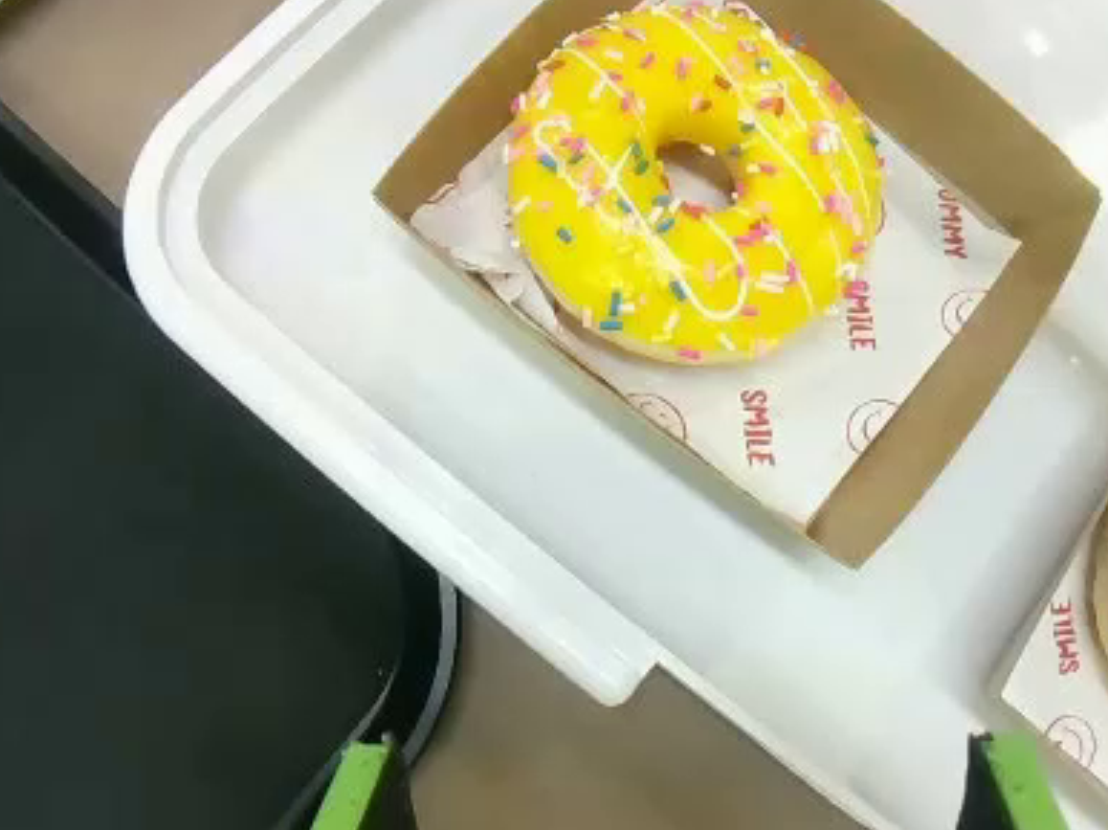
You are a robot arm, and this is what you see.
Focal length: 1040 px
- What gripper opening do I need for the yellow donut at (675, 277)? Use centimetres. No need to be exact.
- Approximately 9cm.
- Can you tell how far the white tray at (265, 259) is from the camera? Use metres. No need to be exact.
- Roughly 0.24m from the viewpoint.
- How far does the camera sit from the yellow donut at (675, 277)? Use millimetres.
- Approximately 232mm.
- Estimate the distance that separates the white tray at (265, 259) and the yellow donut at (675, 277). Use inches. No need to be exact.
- About 4in, straight-line.
